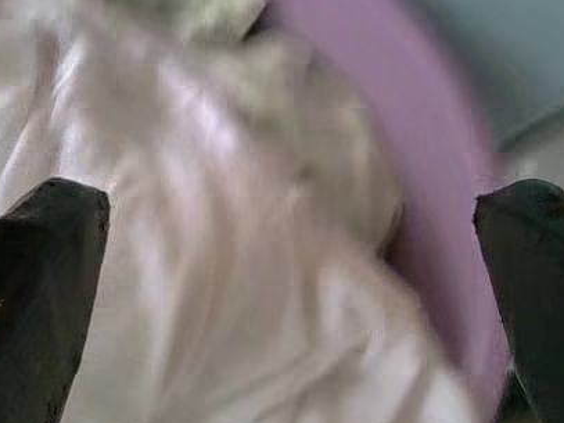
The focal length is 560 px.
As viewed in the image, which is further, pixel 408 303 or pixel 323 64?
pixel 323 64

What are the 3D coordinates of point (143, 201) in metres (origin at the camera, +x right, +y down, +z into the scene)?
(-0.050, -0.004, 0.198)

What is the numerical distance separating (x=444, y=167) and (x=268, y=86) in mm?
87

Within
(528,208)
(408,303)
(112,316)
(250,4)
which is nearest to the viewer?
(528,208)

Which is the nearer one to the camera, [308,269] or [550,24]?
[308,269]

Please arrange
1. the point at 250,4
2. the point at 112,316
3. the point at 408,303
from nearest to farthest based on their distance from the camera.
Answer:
the point at 112,316
the point at 408,303
the point at 250,4

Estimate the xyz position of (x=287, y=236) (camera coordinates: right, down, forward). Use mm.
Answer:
(1, 9, 203)

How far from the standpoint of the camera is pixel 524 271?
0.09 metres

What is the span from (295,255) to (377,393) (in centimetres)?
5.6

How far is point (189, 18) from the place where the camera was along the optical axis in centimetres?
26.4

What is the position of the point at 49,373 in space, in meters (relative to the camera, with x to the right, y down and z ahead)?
(-0.032, 0.022, 0.076)

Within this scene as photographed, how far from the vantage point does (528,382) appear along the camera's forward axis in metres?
0.09

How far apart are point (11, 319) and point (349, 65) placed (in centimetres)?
24.6

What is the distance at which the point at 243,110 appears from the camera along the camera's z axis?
241 millimetres

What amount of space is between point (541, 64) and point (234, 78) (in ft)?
0.54

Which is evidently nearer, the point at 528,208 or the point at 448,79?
the point at 528,208

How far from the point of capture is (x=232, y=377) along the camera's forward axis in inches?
7.18

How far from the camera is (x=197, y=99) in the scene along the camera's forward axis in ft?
0.77

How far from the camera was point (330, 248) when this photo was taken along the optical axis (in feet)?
0.69

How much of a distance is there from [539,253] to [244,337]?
0.11 meters

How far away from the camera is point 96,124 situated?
0.722 feet

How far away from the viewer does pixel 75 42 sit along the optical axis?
0.24 meters

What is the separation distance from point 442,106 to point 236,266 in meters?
0.13
